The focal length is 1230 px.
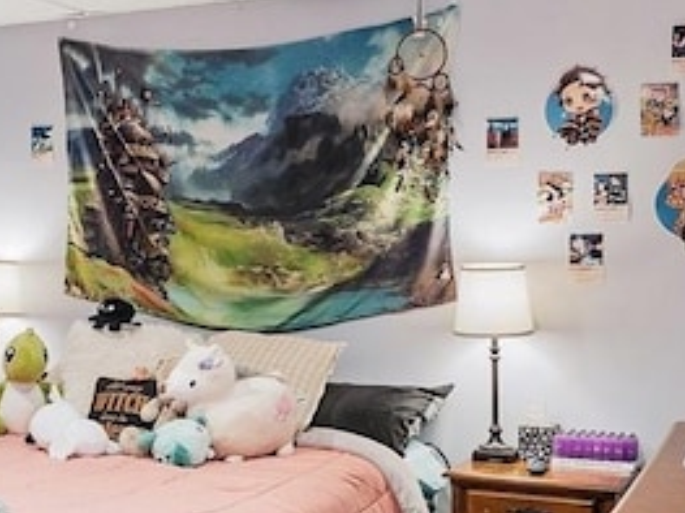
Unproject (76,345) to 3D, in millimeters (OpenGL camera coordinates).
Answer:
(-903, -302, -4101)

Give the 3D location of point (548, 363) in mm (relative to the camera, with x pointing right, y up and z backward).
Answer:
(643, -340, -4013)

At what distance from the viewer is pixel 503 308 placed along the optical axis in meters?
3.81

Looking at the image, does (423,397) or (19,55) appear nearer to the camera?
(423,397)

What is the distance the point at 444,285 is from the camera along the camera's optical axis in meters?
4.11

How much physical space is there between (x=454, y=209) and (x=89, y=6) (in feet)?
4.89

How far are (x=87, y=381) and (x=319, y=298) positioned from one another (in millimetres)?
850

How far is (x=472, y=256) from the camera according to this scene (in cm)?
409

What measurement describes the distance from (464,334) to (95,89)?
1725mm

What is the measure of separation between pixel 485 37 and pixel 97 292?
1678 mm

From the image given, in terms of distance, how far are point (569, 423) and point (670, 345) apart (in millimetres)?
393

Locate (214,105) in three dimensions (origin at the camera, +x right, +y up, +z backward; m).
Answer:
(-0.46, 0.54, -4.36)

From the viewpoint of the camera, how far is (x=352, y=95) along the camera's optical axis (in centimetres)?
419

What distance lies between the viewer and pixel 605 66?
3969mm

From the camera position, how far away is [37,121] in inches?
184

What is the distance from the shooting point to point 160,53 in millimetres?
4446

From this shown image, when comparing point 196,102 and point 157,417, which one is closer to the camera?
point 157,417

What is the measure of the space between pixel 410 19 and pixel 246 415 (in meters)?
1.47

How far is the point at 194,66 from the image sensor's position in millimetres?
4392

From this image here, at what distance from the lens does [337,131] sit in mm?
4207
